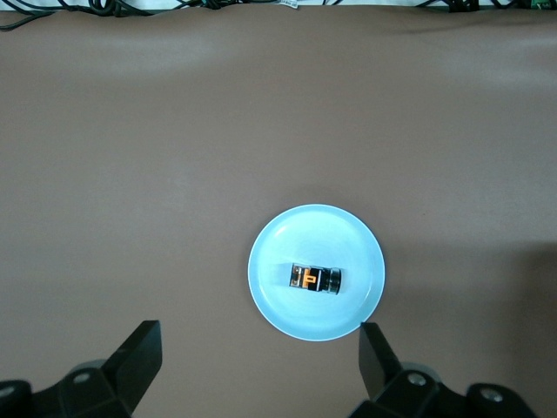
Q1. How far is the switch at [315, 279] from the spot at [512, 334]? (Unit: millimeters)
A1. approx. 283 millimetres

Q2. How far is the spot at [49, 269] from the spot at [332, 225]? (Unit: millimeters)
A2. approx. 428 millimetres

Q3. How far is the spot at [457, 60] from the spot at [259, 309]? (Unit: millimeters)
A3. approx. 449 millimetres

